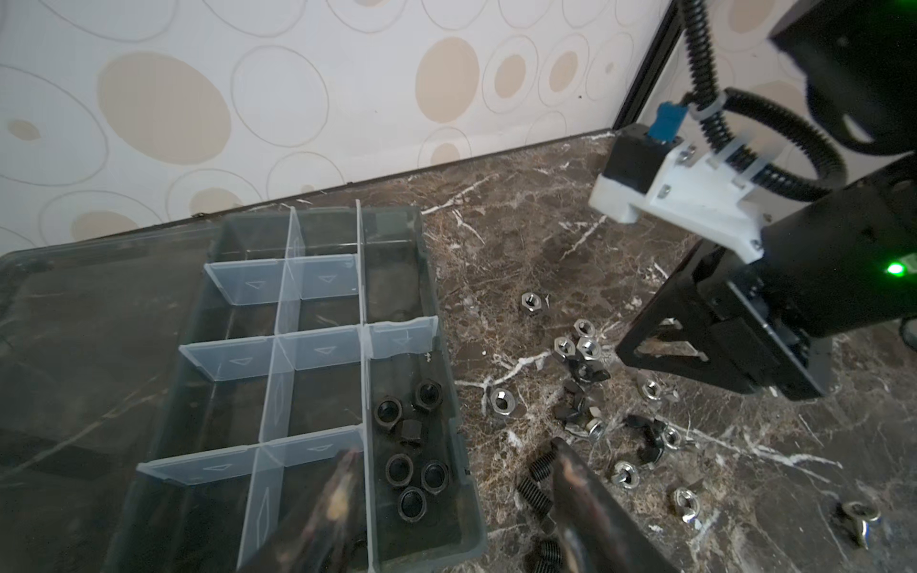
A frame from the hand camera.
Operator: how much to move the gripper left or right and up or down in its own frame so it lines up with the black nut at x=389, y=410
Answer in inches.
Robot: 2.1 in to the left / 4.7 in down
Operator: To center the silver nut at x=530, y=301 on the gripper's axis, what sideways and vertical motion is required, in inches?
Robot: 3.3 in to the right / 3.5 in down
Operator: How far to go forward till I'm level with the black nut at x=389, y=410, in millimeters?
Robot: around 131 mm
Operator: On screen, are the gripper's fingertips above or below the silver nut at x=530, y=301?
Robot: below
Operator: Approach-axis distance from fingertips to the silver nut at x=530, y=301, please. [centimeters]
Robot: around 24.7 cm
